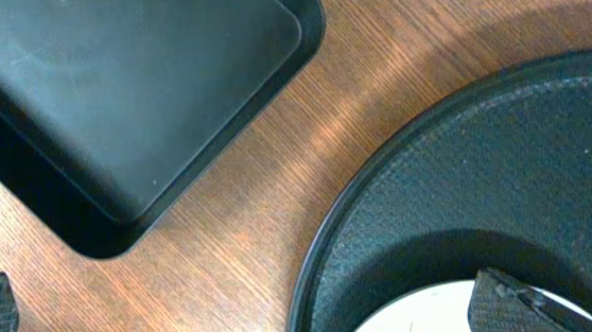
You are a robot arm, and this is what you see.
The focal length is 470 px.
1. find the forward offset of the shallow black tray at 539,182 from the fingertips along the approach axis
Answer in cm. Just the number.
16.0
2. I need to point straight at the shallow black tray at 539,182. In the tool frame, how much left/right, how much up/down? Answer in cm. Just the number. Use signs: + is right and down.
(+17.1, +7.5)
